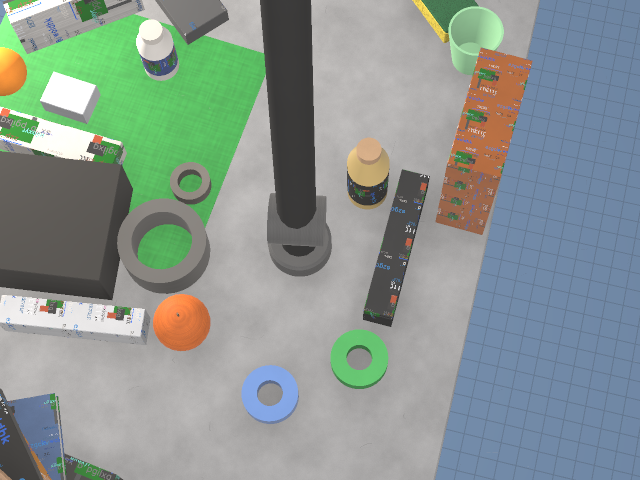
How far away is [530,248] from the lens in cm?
247.5

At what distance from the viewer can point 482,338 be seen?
2419 millimetres

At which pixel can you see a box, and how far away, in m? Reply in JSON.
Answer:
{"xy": [74, 319], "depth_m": 1.516}

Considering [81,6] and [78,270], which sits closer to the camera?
[78,270]

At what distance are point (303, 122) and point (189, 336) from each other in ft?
1.17

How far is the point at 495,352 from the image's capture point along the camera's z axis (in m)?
2.41

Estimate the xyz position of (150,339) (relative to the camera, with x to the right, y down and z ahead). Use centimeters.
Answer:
(-21.3, 12.5, 155.2)

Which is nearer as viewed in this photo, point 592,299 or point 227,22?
point 227,22

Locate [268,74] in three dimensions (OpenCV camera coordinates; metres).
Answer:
(-0.050, -0.162, 1.209)

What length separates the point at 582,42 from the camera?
2618 mm

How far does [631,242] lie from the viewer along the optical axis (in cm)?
247.5

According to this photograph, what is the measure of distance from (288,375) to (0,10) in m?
1.49

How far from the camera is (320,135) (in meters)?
1.64

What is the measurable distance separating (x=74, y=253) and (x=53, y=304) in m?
0.07

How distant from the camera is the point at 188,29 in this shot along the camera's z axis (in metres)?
1.66

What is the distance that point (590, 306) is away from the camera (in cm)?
243.4

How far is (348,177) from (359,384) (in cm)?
25.7

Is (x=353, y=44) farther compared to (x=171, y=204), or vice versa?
(x=353, y=44)
